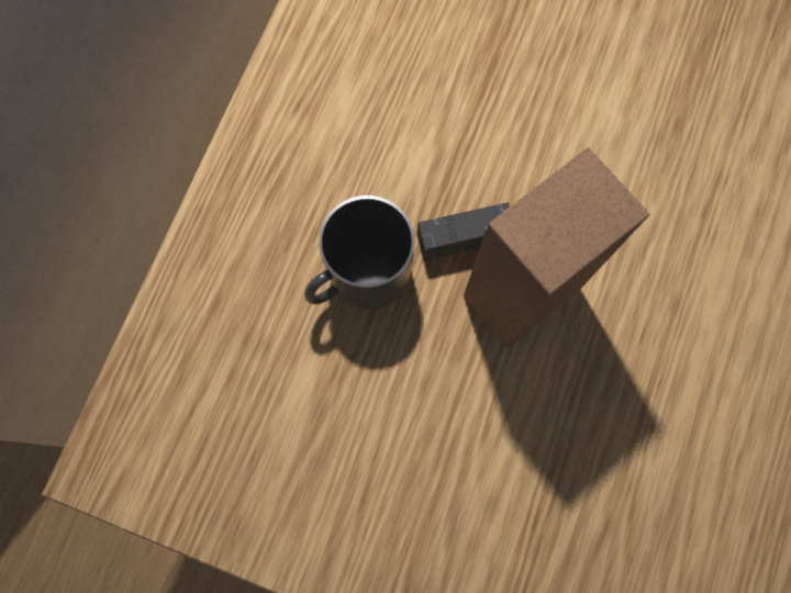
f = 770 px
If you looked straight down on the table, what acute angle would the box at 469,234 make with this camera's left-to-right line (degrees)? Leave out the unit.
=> 13
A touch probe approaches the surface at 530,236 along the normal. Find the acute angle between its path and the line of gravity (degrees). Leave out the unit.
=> 0
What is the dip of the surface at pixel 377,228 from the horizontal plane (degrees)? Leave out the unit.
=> 87
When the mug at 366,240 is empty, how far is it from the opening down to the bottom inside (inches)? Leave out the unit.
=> 3.9
